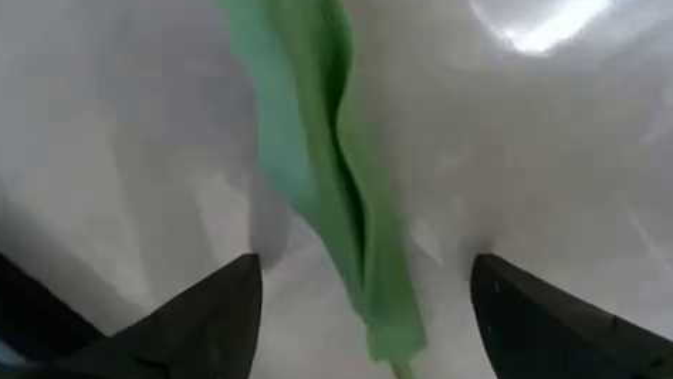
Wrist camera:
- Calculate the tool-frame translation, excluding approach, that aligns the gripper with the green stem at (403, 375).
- Go 1.1 centimeters to the right and 3.6 centimeters down.
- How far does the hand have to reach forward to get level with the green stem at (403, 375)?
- Around 0.7 centimeters to go.
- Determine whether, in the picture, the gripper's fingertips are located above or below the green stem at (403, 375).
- In the picture, the gripper's fingertips are above the green stem at (403, 375).
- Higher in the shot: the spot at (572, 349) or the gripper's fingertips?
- In the shot, the gripper's fingertips appear higher than the spot at (572, 349).
